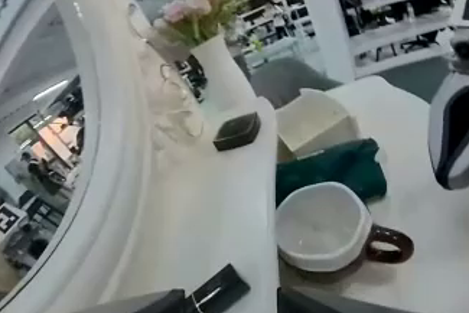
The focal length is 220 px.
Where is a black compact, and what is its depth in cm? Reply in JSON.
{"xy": [234, 130], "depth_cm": 32.3}
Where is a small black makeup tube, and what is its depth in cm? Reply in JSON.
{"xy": [220, 292], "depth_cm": 14.7}
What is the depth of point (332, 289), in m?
0.202
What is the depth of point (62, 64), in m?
2.751
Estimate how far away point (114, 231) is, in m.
0.155
